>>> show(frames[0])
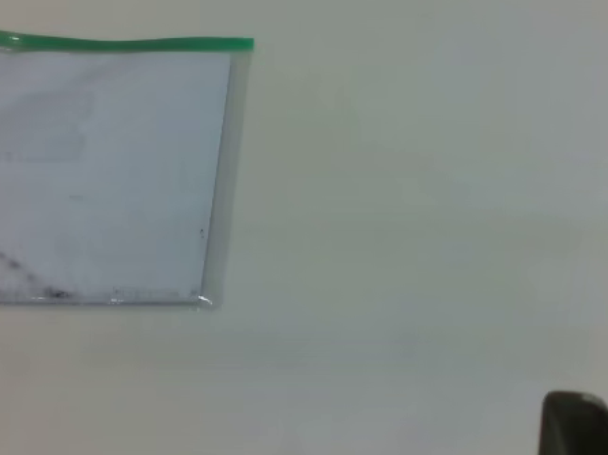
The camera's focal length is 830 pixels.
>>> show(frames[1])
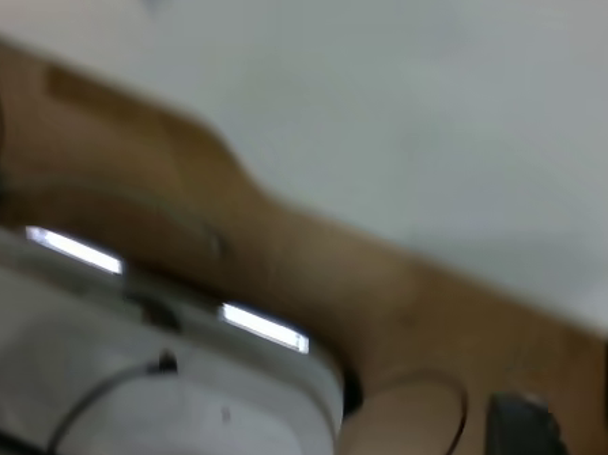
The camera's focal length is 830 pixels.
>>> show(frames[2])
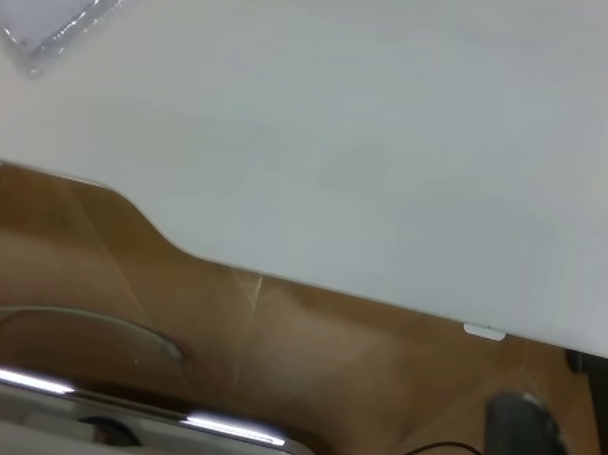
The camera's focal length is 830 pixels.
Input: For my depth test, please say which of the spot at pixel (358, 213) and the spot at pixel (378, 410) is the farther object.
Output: spot at pixel (378, 410)
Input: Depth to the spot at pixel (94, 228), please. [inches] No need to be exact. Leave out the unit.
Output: 42
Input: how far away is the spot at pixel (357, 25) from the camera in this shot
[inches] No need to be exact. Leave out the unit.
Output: 17
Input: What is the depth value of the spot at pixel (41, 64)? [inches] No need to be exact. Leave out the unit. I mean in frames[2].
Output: 17
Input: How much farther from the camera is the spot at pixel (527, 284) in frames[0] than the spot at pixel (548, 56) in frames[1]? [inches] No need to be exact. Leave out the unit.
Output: 3
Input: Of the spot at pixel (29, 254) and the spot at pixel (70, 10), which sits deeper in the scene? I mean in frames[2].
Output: spot at pixel (29, 254)
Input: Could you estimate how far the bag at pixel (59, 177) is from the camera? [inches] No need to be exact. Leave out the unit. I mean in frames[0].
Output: 23
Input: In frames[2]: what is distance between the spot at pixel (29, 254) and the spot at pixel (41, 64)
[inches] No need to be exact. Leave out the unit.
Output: 27
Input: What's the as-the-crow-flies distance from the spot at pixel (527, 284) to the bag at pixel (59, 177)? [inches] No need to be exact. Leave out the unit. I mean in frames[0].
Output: 13
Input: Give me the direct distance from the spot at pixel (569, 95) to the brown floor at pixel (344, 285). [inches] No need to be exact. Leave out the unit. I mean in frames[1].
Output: 26
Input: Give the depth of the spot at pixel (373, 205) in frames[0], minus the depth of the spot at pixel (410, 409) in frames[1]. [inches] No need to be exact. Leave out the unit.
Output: -21
